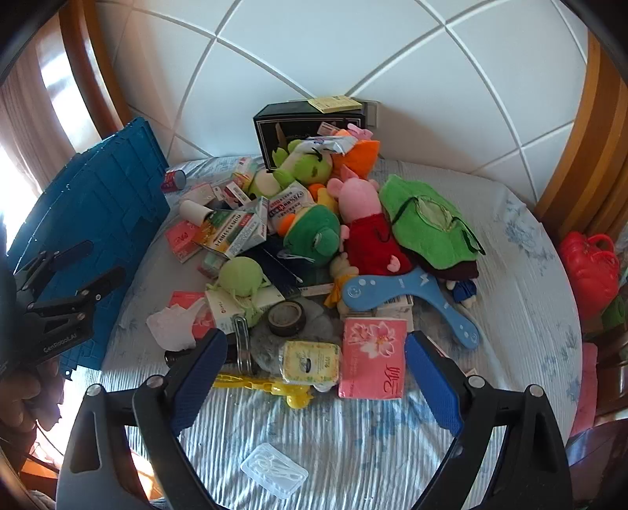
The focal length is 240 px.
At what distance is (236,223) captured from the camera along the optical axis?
0.384m

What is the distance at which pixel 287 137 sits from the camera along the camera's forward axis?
0.546 metres

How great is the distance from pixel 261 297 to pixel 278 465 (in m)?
0.270

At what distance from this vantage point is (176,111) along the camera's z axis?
0.628 meters

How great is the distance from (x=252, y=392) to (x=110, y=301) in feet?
1.249

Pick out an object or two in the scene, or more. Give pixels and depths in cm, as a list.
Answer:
- pink tissue pack (373, 353): 30.4 cm

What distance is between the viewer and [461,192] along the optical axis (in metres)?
0.549

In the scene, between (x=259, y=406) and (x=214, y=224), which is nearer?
(x=259, y=406)

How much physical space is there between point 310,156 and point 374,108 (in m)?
0.293

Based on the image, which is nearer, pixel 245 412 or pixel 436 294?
pixel 245 412

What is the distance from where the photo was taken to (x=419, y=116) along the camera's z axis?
52.4cm

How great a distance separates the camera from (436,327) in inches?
14.51

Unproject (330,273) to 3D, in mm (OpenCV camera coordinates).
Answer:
(29, 13, 417)

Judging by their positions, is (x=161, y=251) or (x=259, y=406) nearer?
(x=259, y=406)

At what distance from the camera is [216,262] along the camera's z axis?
0.406m

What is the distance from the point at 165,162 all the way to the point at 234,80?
1.038ft

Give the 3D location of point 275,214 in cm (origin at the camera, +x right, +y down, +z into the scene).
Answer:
(-7.3, -10.0, 45.4)

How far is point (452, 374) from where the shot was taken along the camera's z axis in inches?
2.93
